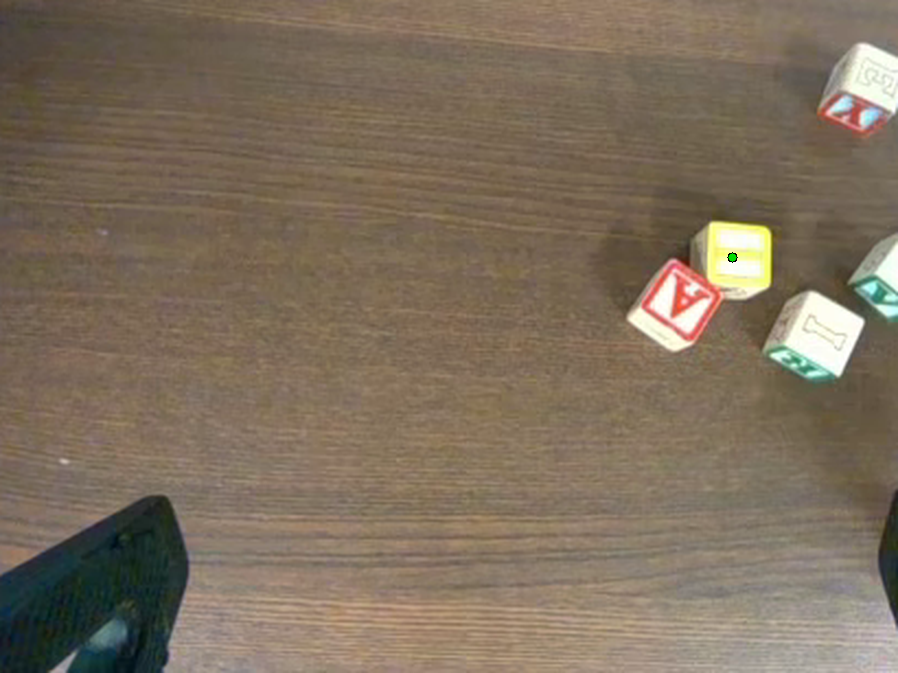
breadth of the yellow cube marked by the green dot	3.8cm
